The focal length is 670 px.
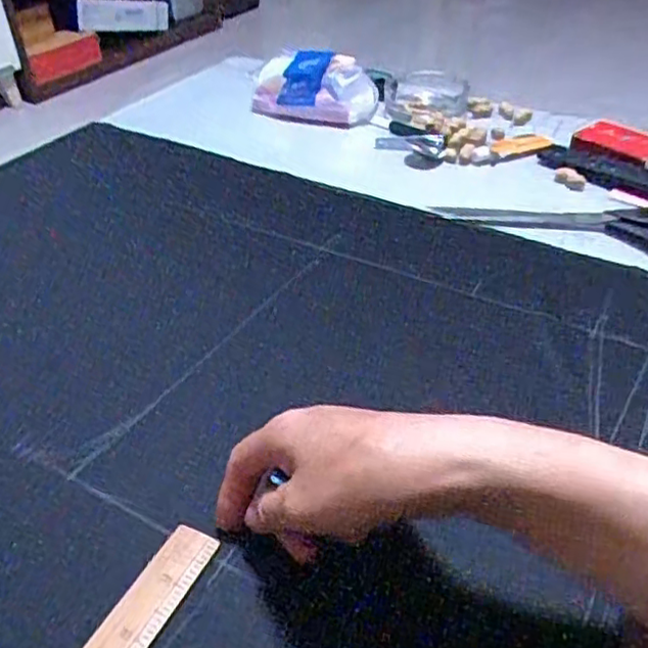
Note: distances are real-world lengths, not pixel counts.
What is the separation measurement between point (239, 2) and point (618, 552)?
240.3 centimetres

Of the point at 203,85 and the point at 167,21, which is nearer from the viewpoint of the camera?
the point at 203,85

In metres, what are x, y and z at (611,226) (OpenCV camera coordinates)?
(0.265, -0.090, 0.612)

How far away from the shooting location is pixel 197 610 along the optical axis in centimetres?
34.4

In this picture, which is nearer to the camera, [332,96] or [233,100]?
[332,96]

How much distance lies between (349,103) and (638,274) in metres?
0.387

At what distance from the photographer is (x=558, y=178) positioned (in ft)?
2.289

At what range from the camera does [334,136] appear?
0.800 meters

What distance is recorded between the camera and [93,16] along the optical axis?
7.617 feet

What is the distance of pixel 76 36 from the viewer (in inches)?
79.01

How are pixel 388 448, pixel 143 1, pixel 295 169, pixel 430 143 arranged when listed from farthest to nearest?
1. pixel 143 1
2. pixel 295 169
3. pixel 430 143
4. pixel 388 448

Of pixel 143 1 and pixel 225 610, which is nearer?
pixel 225 610

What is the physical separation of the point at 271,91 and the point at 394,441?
0.639 meters

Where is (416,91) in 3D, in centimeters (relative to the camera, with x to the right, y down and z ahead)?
(11.5, -28.9, 82.6)

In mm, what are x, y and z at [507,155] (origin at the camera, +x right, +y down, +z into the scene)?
(199, -183, 723)

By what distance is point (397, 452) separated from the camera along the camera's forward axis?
0.278m

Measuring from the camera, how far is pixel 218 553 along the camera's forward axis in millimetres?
367

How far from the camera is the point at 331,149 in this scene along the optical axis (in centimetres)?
82.3

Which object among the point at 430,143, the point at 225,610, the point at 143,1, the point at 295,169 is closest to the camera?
the point at 225,610

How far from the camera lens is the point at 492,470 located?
0.262 metres

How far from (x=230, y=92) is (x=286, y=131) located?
141 millimetres

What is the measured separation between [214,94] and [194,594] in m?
0.765

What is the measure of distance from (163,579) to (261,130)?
66.0 centimetres
